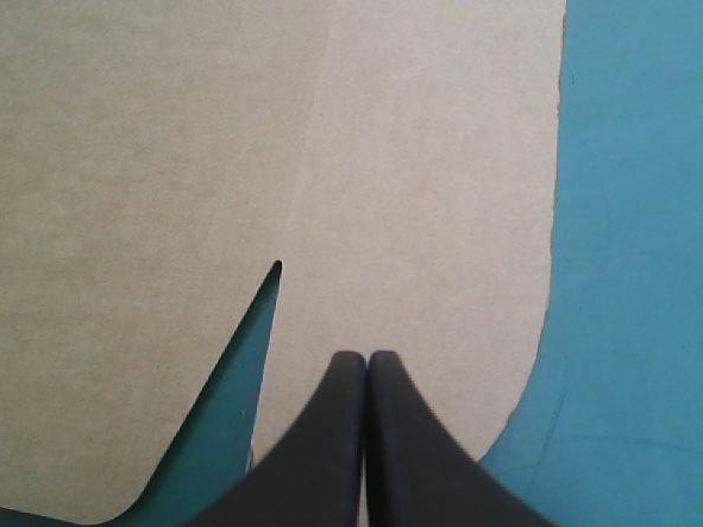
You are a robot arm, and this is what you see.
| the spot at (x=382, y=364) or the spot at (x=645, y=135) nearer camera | the spot at (x=382, y=364) |
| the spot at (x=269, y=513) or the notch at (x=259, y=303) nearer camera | the spot at (x=269, y=513) |
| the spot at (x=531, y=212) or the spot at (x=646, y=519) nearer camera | the spot at (x=646, y=519) |
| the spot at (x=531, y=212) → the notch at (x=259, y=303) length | 103 millimetres |
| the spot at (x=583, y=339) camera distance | 200 millimetres |
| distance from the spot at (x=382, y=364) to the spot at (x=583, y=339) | 116 millimetres |
